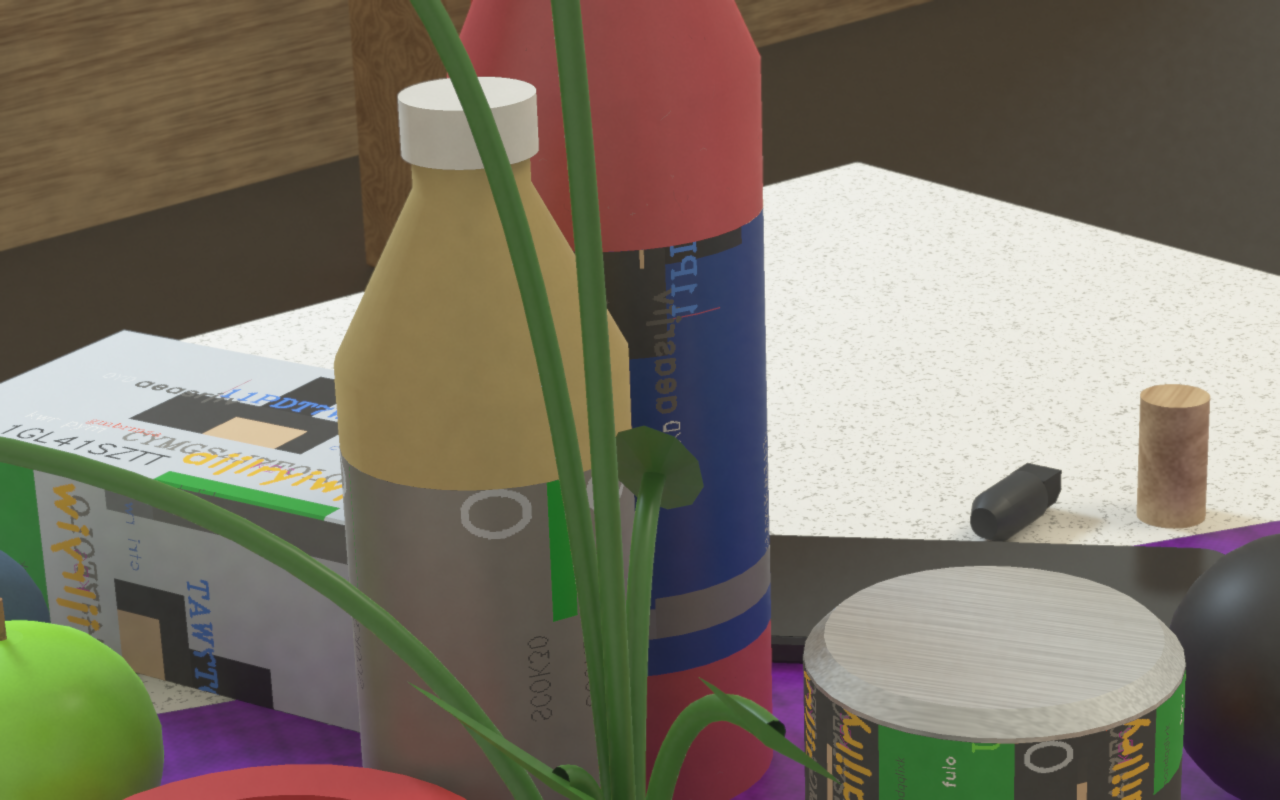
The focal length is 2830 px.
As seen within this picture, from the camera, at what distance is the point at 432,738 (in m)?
0.633

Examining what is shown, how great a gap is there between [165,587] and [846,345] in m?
0.345

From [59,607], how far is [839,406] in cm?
30.2

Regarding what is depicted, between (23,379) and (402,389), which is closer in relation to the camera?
(402,389)

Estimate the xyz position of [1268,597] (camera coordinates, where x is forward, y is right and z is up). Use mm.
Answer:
(675, 150, -47)

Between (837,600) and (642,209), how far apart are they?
0.195m

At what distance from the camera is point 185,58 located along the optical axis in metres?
3.828

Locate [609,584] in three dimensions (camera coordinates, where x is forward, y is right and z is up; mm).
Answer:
(430, -5, -28)

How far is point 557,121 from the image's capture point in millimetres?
652

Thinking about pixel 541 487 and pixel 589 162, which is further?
pixel 541 487

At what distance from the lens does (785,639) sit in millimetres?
793

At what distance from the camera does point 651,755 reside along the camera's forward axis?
70.7 cm

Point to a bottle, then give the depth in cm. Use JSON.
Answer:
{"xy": [467, 463], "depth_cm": 60.7}

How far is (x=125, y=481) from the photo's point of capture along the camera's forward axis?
440mm

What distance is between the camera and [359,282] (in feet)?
11.512

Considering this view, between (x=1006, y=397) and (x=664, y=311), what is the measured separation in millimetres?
348

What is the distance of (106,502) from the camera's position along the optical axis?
78.7cm

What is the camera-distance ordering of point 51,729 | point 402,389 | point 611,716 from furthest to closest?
point 51,729 → point 402,389 → point 611,716
